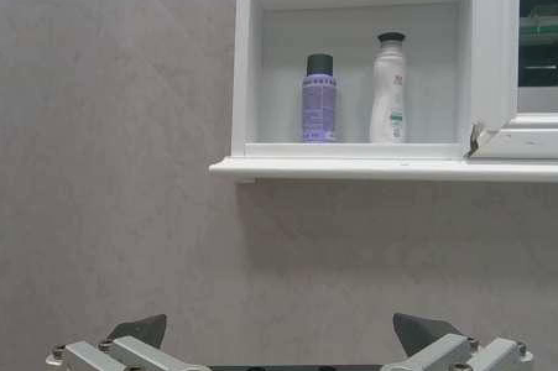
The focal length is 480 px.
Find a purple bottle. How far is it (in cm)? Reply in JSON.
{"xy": [318, 82], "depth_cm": 61.3}
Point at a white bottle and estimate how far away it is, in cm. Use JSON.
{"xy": [386, 127], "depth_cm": 60.0}
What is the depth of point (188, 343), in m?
0.710
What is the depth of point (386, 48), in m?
0.605
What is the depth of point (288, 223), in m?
0.682
